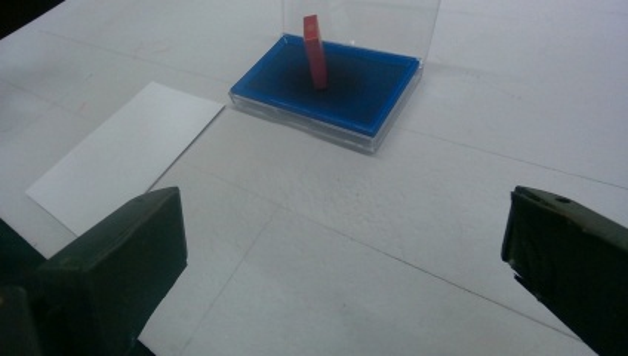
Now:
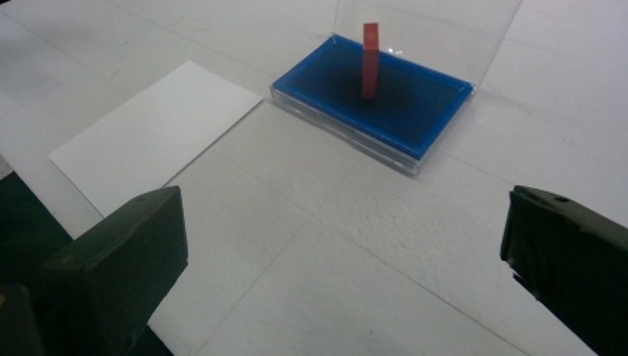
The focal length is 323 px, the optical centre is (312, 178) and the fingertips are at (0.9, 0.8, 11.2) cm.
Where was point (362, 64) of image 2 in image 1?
[307, 56]
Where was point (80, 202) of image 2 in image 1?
[59, 229]
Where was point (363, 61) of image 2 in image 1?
[307, 53]
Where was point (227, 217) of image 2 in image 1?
[199, 221]
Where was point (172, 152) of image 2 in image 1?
[143, 169]
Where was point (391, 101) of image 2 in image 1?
[343, 87]
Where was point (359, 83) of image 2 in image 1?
[310, 75]
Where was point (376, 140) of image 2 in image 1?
[333, 125]
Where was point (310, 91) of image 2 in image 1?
[267, 90]
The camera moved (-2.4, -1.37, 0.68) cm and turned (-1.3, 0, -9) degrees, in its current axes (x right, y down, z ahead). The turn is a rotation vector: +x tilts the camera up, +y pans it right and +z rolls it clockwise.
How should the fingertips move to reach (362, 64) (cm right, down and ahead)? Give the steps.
Match in image 1: (307, 56)
Lens distortion: small
With the camera's turn undone = (307, 56) rotated by (1.3, 0, 9) degrees = (327, 48)
Parallax in x = 327 − 362 = -35 px
Pixels from centre = 327 − 312 = 15 px
Depth = (focal length × move right − pixels from centre × move ahead) ÷ parallax = (323 × (-2.4) − 15 × 0.68) ÷ (-35) = (-775.2 − 10.2) ÷ (-35) = -785.4 ÷ (-35) = 22.4 cm
Right of the camera = (x − centre x) × depth ÷ focal length = (362 − 312) × 22.4 ÷ 323 = 3.5 cm
Down from the camera = (y − centre y) × depth ÷ focal length = (64 − 178) × 22.4 ÷ 323 = -7.9 cm
Offset = (right, down, depth) − fingertips = (3.5, -7.9, 22.4) − (0.9, 0.8, 11.2) = (2.6, -8.7, 11.2) cm
Between the fingers? no
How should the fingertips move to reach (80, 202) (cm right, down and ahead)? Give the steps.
Match in image 1: (59, 229)
Lens distortion: small
With the camera's turn undone = (59, 229) rotated by (1.3, 0, 9) degrees = (55, 181)
Parallax in x = 55 − 80 = -25 px
Pixels from centre = 55 − 312 = -257 px
Depth = (focal length × move right − pixels from centre × move ahead) ÷ parallax = (323 × (-2.4) − (-257) × 0.68) ÷ (-25) = (-775.2 − (-174.76)) ÷ (-25) = -600.44 ÷ (-25) = 24.0 cm
Right of the camera ≈ -17.4 cm
Down from the camera ≈ 1.8 cm
Offset = (right, down, depth) − fingertips = (-17.4, 1.8, 24.0) − (0.9, 0.8, 11.2) = (-18.3, 1.0, 12.8) cm
Between the fingers? no
